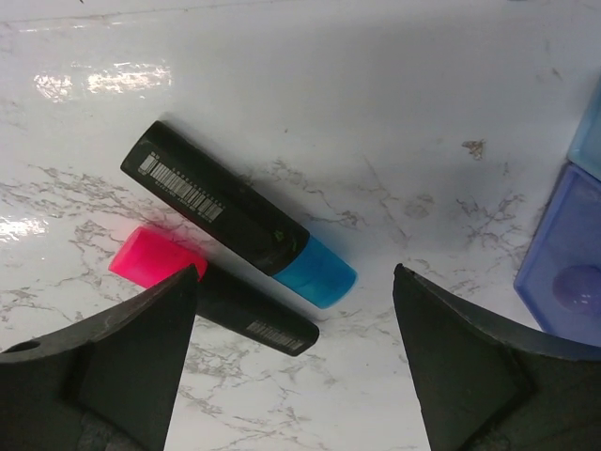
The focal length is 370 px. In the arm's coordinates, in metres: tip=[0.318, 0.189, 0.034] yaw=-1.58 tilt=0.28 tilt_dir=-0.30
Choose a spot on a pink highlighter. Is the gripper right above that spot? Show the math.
Pink highlighter: at (148, 257)
Going straight down, the gripper lands at: (293, 268)
Gap right in the picture ≈ -0.059 m
Gap up in the picture ≈ 0.006 m
Picture right, in the arm's axes = (cos(yaw), sin(yaw)) = (cos(-1.58), sin(-1.58)) = (-0.009, -1.000)
Picture up, in the arm's axes = (-sin(yaw), cos(yaw)) = (1.000, -0.009)
Move = gap right × picture right + gap up × picture up = -0.059 × (-0.009, -1.000) + 0.006 × (1.000, -0.009) = (0.007, 0.059) m
Goal = tip + move = (0.318, 0.189) + (0.007, 0.059) = (0.325, 0.248) m
Length of the move = √(0.007² + 0.059²) = 0.059 m
Lined up (within 0.02 m)? 0.059 ≥ 0.02, so no
